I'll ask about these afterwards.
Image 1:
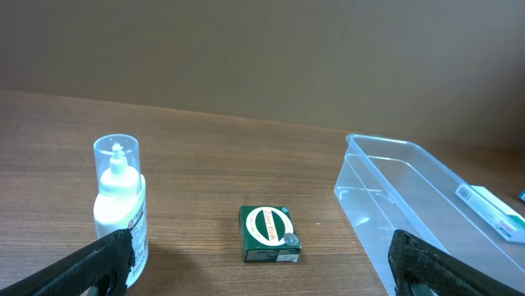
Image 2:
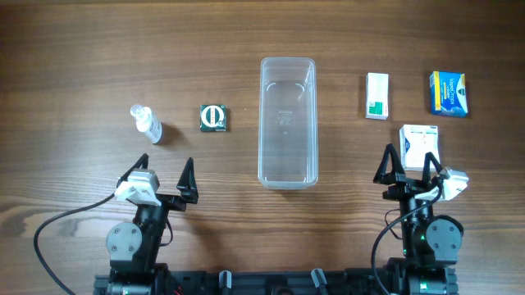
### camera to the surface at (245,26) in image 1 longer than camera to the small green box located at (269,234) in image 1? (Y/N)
Y

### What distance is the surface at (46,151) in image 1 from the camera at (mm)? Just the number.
380

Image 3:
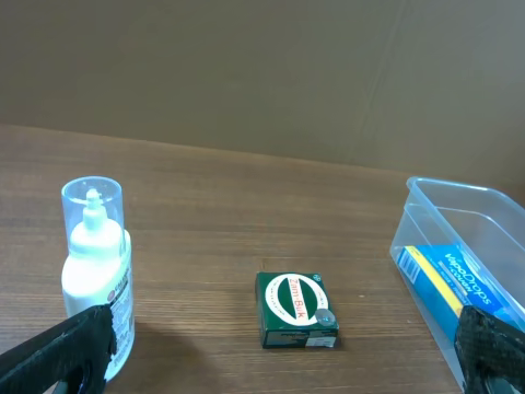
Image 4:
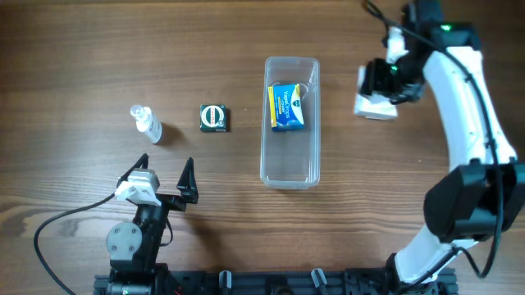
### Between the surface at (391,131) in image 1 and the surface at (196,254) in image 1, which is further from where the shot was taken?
surface at (391,131) in image 1

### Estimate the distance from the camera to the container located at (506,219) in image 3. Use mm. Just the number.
387

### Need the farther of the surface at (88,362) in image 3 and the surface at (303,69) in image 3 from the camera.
surface at (303,69) in image 3

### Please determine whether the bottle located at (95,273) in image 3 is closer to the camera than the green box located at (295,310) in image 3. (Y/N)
Y

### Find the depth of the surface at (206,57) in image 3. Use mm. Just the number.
542

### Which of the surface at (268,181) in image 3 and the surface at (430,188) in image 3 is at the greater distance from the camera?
surface at (268,181) in image 3

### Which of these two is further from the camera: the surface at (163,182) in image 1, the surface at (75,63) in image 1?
surface at (75,63) in image 1

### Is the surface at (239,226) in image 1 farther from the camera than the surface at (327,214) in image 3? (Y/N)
N

